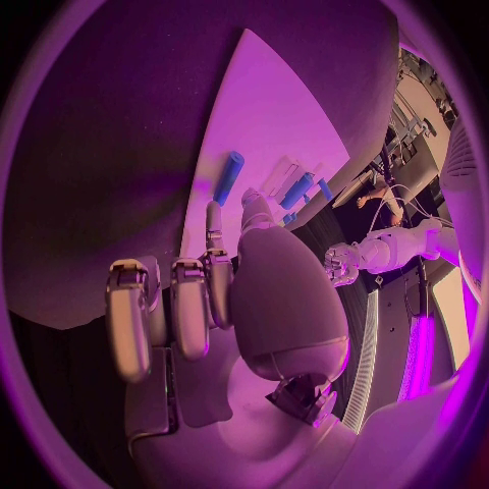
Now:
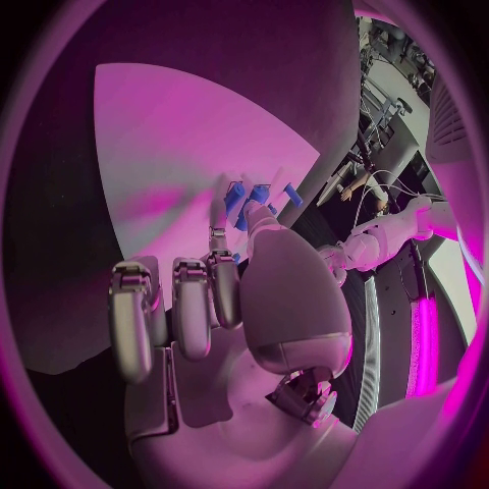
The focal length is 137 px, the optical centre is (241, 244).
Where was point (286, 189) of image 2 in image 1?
[320, 183]
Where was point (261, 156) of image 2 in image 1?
[311, 149]
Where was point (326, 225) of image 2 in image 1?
[339, 228]
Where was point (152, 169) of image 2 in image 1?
[244, 132]
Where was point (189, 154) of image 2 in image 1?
[272, 131]
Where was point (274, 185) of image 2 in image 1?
[313, 176]
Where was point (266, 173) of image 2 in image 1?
[310, 164]
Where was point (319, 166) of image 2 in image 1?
[346, 169]
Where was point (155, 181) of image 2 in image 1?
[242, 143]
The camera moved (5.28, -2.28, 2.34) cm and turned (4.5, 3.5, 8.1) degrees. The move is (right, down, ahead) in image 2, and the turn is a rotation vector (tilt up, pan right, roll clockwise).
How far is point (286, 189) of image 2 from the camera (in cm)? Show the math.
Same point in image 1: (320, 183)
Lens distortion: too large to triangulate
Depth ≈ 26.3 cm
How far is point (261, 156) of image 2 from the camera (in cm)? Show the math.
Same point in image 1: (311, 149)
Lens distortion: too large to triangulate
Depth ≈ 16.0 cm
